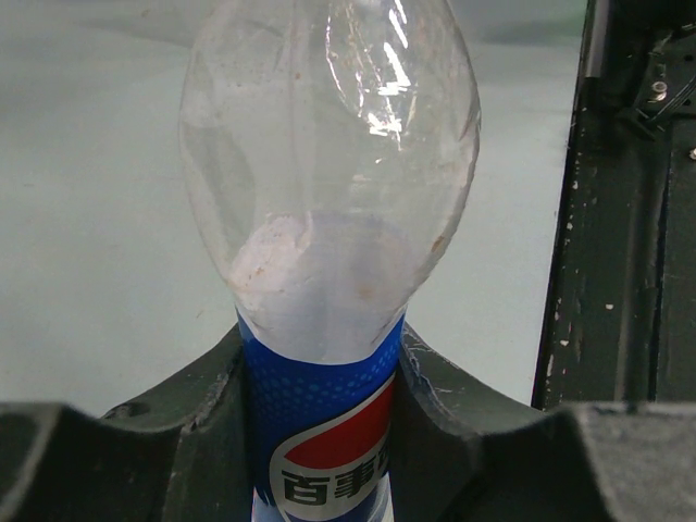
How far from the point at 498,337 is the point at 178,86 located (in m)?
0.369

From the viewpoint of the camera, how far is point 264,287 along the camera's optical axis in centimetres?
7.9

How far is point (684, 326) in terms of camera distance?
29.4 cm

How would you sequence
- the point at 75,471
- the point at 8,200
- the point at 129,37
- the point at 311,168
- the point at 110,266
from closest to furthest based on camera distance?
the point at 75,471
the point at 311,168
the point at 110,266
the point at 8,200
the point at 129,37

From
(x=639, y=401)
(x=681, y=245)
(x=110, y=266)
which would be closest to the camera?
(x=639, y=401)

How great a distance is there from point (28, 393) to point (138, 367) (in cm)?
9.5

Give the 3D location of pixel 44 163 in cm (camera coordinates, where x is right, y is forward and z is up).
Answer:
(-29.5, 44.1, 9.5)

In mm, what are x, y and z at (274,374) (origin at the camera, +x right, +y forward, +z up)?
(-14, 89, -22)

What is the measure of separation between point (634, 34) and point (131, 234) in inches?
17.14

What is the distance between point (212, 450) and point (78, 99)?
509 millimetres

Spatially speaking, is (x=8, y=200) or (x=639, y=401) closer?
(x=639, y=401)

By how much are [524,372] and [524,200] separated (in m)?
0.125

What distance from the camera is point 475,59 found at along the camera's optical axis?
1.316ft

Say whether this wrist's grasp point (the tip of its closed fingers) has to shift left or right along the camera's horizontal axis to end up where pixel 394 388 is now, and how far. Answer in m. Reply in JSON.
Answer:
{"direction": "right", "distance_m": 0.017}

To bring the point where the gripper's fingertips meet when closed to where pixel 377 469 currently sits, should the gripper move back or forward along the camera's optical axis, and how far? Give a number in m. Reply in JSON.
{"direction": "back", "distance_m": 0.039}

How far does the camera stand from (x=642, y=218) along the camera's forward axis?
1.063 feet

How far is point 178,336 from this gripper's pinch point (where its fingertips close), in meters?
0.240

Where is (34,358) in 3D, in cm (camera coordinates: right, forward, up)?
(-25.3, 36.6, -7.8)

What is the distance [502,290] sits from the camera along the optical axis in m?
0.326

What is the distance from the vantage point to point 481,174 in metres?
0.360

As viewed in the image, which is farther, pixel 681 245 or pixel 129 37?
pixel 129 37

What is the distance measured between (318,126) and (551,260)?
29.5 centimetres

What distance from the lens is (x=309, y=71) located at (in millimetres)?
72

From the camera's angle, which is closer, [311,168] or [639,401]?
[311,168]

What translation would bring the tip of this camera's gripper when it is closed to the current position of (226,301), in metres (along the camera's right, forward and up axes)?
(-0.086, 0.207, -0.013)

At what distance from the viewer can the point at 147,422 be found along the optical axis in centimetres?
6.4

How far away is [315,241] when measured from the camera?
0.247ft
